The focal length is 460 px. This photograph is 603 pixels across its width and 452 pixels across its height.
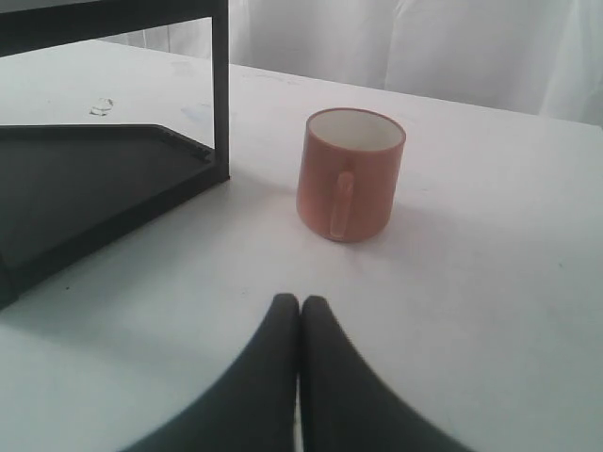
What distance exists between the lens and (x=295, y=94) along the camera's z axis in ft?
2.207

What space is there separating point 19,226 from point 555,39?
71.3 cm

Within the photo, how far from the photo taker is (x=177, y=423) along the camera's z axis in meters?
0.065

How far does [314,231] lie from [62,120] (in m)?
0.345

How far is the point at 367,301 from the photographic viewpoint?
13.63 inches

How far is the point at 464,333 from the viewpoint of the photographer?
0.328 metres

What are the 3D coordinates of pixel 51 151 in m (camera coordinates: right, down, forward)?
(-0.245, -0.055, 0.462)

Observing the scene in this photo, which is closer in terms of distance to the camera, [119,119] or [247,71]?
[119,119]

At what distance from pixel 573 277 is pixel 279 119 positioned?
0.372 metres

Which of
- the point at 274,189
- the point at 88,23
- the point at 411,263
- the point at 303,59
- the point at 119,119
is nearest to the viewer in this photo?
the point at 88,23

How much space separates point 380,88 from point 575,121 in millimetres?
304

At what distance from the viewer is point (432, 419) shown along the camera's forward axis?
27.3 cm

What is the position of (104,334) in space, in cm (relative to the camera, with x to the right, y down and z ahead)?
(-12.7, 8.3, 30.4)

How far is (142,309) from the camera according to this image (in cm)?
32.3

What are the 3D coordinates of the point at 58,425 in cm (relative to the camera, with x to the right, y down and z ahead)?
(-13.0, 11.8, 25.3)

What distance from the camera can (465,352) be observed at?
1.033 feet

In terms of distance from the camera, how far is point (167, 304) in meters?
0.328

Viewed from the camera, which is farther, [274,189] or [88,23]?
[274,189]

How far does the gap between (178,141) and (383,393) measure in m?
0.439

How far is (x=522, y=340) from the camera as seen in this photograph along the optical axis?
1.076ft

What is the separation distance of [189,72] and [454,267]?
1.663 feet

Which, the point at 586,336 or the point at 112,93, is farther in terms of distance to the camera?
the point at 112,93

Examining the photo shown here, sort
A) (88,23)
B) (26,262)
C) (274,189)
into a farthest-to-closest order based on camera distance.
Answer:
(274,189) > (26,262) > (88,23)
